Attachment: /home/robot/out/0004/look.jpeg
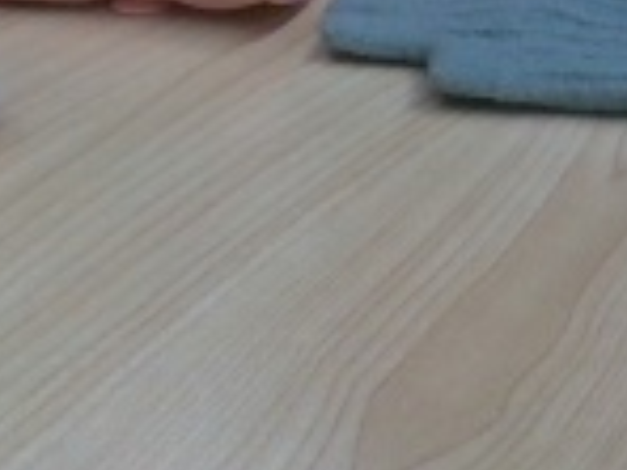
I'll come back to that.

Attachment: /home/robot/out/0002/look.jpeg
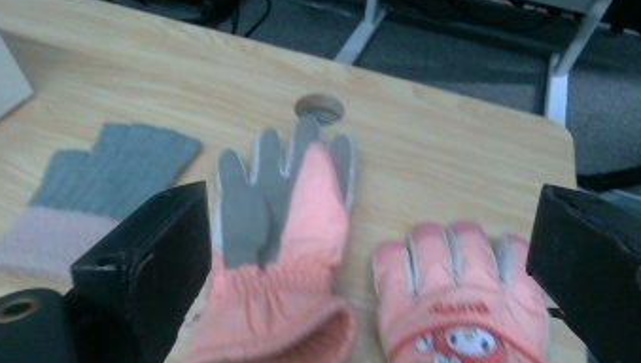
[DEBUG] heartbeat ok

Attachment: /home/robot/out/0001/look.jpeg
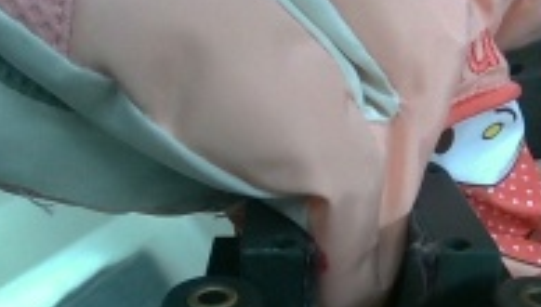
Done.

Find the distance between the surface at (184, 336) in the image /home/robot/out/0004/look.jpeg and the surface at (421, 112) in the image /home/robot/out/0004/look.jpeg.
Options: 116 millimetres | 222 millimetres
116 millimetres
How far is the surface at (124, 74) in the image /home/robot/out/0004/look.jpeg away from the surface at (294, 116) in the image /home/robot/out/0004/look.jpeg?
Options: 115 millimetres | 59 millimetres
59 millimetres
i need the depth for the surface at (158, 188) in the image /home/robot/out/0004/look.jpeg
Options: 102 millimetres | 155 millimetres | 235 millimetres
235 millimetres
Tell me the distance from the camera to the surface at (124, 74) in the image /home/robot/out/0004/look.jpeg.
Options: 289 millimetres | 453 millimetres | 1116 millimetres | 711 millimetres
289 millimetres
